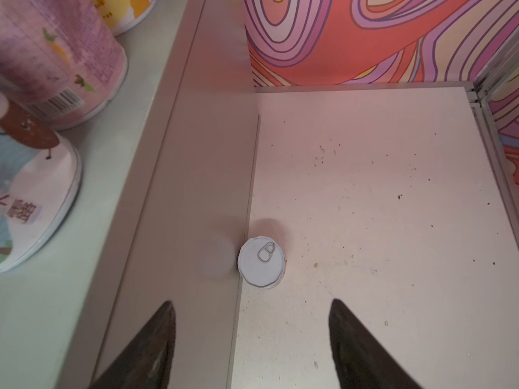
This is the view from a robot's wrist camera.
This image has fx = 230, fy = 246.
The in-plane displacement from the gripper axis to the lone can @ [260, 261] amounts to 2.4 centimetres right and 18.6 centimetres down.
